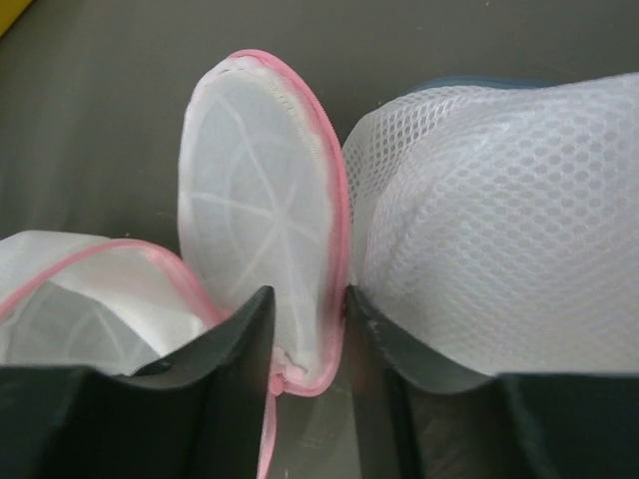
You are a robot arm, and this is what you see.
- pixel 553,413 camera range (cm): 3.2
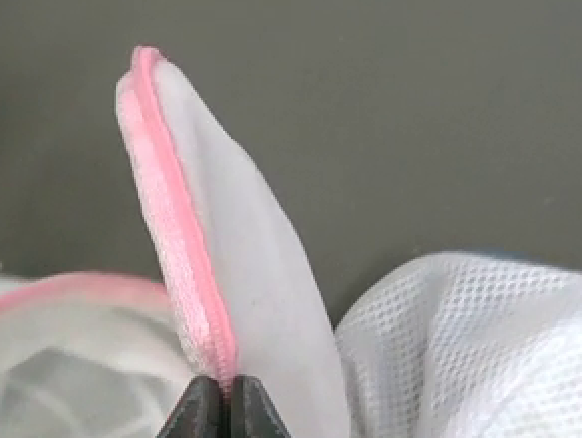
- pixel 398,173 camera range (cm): 39.5
